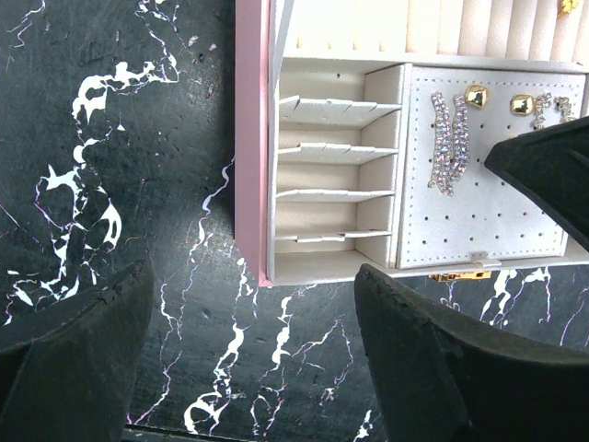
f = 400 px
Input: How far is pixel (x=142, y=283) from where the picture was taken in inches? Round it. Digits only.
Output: 5
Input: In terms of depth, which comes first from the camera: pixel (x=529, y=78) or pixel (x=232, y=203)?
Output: pixel (x=529, y=78)
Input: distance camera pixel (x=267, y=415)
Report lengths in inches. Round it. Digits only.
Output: 12
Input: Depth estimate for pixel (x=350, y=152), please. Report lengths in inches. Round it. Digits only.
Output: 7
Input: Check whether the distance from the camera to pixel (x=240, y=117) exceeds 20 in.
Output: Nope.
